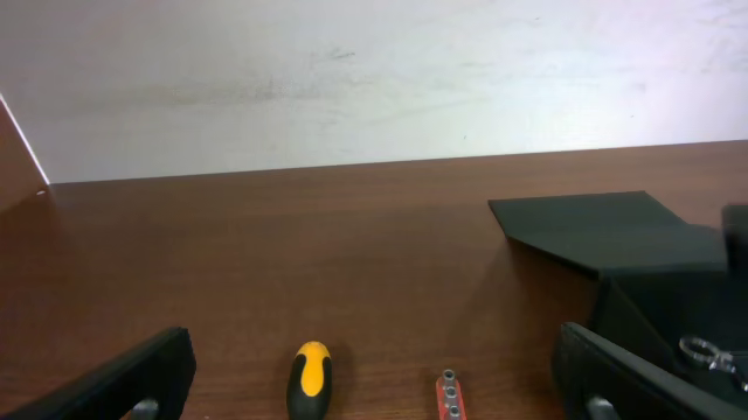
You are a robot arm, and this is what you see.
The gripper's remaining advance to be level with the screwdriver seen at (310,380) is 10.2 cm.
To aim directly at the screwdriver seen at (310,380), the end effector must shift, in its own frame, down.
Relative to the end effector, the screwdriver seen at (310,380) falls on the left.
